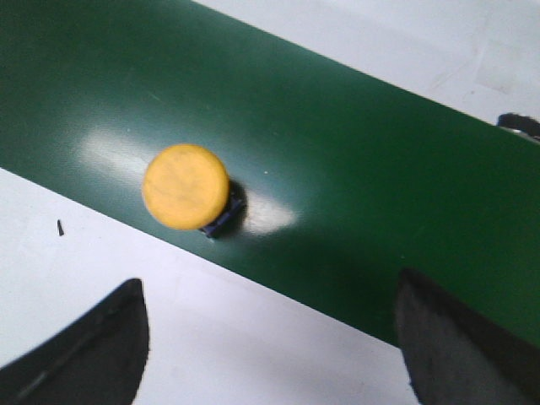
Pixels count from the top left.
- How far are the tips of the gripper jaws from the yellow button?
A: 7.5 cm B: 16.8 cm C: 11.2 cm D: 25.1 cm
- A: 7.5 cm
